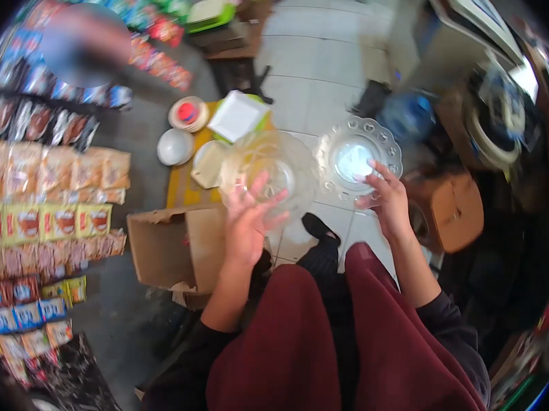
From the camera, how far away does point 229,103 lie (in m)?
0.825

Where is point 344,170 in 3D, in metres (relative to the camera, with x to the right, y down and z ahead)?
(0.117, -0.059, 0.338)

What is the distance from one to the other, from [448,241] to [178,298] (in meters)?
1.489

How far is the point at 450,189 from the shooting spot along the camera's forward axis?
621mm

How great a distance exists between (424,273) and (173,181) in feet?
3.485

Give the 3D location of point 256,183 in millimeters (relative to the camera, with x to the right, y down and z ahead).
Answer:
(-29, -35, 337)

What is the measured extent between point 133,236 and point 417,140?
139.5 centimetres

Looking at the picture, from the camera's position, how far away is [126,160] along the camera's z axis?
523 millimetres

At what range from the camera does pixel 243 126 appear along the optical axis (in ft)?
2.703

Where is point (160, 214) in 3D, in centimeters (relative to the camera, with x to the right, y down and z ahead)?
(-32.7, 2.3, 54.3)

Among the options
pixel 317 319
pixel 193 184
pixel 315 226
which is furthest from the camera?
pixel 315 226

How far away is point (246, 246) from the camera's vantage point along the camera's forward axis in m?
0.292

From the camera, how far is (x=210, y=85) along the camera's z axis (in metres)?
1.039

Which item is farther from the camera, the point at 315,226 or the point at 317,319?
the point at 315,226

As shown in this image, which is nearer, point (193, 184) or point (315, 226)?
point (193, 184)

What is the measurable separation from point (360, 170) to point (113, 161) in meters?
0.638

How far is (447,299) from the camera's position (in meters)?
0.247

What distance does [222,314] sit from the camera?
12.07 inches

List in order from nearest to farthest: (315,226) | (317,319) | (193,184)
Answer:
(317,319) → (193,184) → (315,226)

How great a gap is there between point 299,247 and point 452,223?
0.882 metres

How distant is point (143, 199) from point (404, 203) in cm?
101.6

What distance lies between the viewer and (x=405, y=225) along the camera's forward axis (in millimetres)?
278
